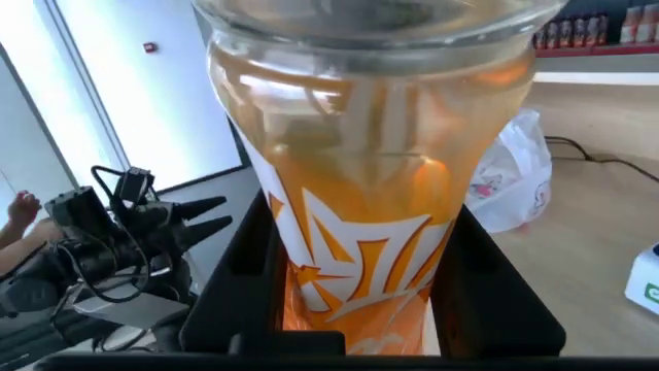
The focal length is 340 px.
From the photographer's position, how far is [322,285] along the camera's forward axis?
86 millimetres

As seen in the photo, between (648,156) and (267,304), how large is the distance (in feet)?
2.57

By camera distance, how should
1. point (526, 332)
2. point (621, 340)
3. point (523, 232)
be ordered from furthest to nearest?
1. point (523, 232)
2. point (621, 340)
3. point (526, 332)

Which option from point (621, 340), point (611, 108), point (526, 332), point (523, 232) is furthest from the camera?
point (611, 108)

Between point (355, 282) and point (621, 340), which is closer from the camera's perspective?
point (355, 282)

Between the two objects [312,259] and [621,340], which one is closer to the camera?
[312,259]

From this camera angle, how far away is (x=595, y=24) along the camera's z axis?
1748mm

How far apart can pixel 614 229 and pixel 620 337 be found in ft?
0.63

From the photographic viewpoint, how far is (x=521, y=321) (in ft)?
0.22

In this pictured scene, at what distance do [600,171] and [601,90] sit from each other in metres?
0.16

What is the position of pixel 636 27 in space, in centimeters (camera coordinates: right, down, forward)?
(152.8, -79.8, 164.7)

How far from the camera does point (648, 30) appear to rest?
1.62 metres

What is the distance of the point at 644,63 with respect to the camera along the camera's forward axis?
537 millimetres

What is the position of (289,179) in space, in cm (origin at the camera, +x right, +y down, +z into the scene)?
(-0.8, -0.2, 7.1)

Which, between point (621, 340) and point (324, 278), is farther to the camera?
point (621, 340)

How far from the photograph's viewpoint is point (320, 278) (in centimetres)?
8.4

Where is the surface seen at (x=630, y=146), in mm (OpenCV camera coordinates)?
(558, -78, 613)

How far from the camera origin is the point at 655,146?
0.58 meters

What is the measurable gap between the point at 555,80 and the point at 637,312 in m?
0.43

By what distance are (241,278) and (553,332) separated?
0.07 metres

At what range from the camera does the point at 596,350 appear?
1.038ft

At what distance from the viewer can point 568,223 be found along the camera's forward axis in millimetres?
488

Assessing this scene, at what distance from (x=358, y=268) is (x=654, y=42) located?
7.583ft
